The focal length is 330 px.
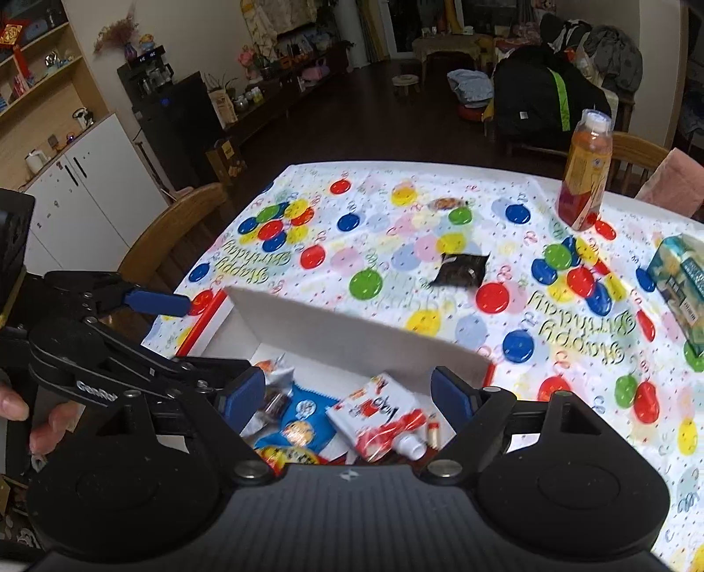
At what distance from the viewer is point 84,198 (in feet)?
4.407

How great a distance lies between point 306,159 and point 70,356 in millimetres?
2335

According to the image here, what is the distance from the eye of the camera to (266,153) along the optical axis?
2446mm

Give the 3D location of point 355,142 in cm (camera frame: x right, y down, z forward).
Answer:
(5.2, -109.8, 223.0)

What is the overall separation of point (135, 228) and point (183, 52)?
155.1 cm

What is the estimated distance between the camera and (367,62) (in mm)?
3833

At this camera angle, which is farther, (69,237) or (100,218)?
(100,218)

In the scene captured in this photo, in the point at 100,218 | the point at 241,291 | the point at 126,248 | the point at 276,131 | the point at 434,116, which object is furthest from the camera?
the point at 276,131

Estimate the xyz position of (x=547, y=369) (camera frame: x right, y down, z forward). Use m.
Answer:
(0.218, 0.083, 0.306)

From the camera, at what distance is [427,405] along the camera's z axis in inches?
12.54

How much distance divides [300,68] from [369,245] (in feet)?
11.425

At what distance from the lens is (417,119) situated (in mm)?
2318

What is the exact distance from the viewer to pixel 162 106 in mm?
1648

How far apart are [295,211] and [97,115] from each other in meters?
1.876

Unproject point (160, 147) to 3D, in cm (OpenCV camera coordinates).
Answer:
(-136.9, -106.5, 195.4)

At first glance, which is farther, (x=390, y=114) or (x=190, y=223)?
(x=390, y=114)

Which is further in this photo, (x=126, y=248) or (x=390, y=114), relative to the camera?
(x=390, y=114)

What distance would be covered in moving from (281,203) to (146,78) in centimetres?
213.6

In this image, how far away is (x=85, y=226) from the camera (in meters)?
1.394

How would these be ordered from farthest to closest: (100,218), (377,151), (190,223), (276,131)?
1. (276,131)
2. (377,151)
3. (100,218)
4. (190,223)

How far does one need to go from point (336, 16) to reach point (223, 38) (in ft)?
6.587

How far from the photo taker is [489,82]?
6.394 ft

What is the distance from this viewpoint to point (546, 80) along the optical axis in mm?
1216
